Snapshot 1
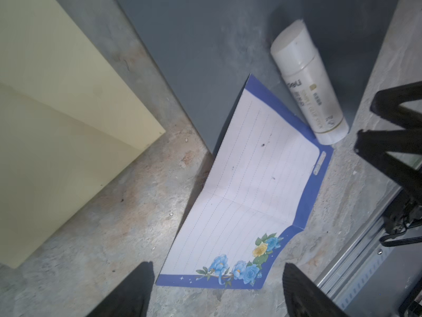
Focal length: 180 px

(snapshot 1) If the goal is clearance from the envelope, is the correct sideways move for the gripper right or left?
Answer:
Right
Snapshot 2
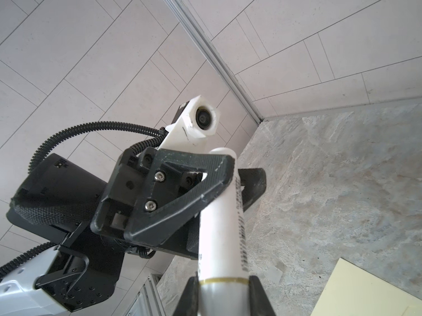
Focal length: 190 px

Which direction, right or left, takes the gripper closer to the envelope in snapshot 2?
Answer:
Right
